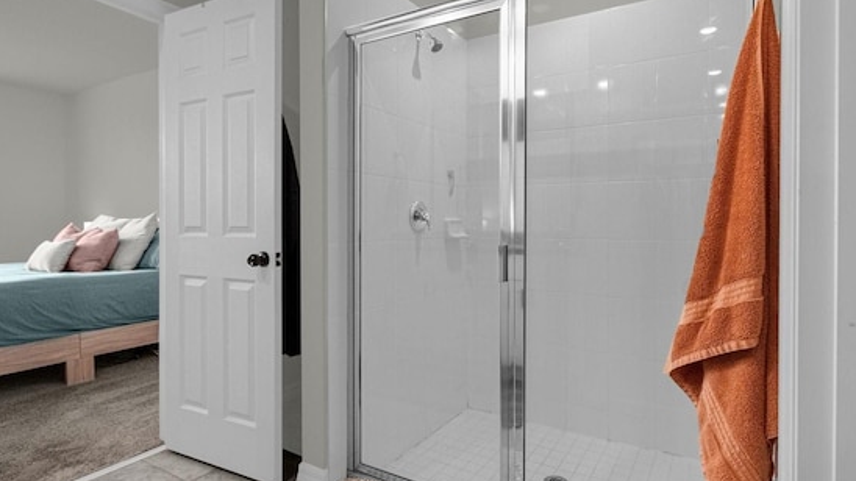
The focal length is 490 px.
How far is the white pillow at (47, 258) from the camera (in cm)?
388.7
